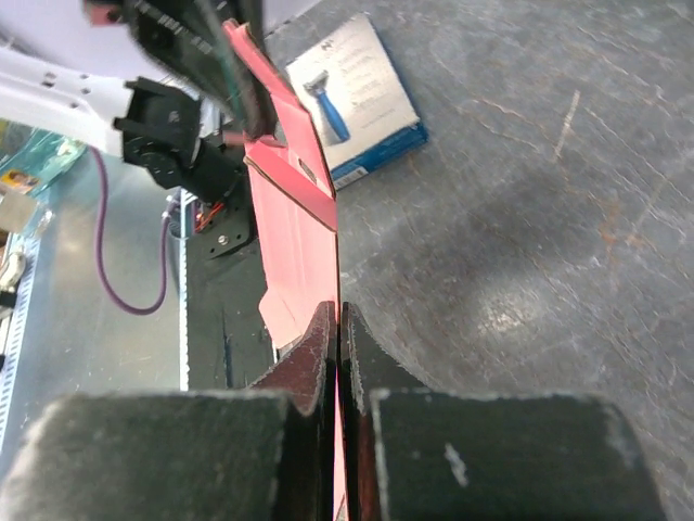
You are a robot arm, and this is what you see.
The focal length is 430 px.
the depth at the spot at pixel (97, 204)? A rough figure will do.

I'd say 27 inches.

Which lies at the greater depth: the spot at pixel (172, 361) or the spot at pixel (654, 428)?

That would be the spot at pixel (172, 361).

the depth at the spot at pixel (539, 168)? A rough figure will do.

Its depth is about 14 inches.

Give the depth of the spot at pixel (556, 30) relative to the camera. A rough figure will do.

It's roughly 15 inches from the lens.

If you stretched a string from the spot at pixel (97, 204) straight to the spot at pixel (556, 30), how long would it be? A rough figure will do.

Straight line: 27 inches.

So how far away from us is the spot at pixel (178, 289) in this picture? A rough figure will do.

I'd say 20 inches.

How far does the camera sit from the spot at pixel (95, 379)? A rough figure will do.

Looks like 21 inches.

